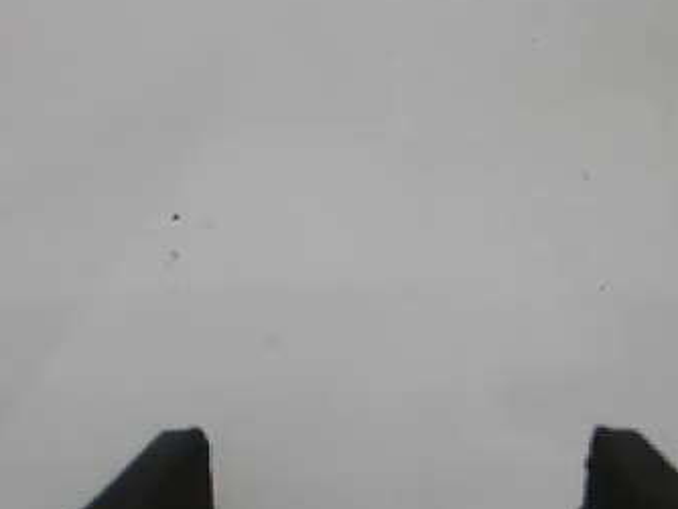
**Question:** Let me know the depth of pixel [216, 325]. Give it in meters.
**Answer:** About 0.400 m

**Question:** What's the range from the camera to pixel [524, 394] (meters)?
**Answer:** About 0.375 m

**Question:** Please compute the straight-line distance between pixel [76, 430] and pixel [354, 94]. Give it in meters.
**Answer:** About 0.188 m

